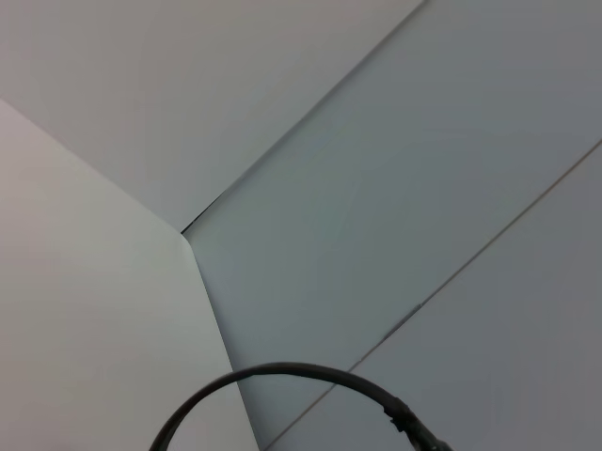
depth to the spot at pixel 245,381: 61.1cm.
camera-to-spot at pixel 339,216 distance: 65.4cm.
depth reading for the spot at pixel 75,295: 47.6cm.
distance from camera to the spot at pixel 585,199: 47.4cm.
